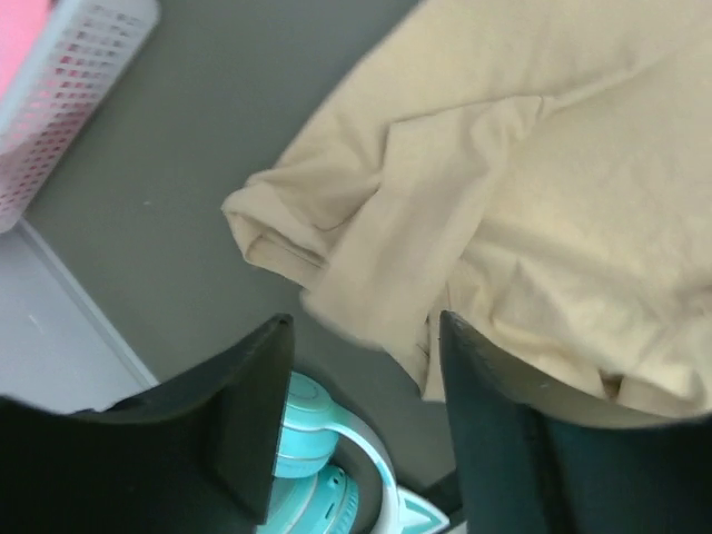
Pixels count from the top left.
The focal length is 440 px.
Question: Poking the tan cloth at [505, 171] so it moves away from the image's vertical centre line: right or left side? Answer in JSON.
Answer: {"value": "left"}

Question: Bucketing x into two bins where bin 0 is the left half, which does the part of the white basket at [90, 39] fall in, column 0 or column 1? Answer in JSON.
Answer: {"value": "column 0"}

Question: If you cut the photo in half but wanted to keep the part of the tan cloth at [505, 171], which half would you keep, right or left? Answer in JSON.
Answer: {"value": "right"}

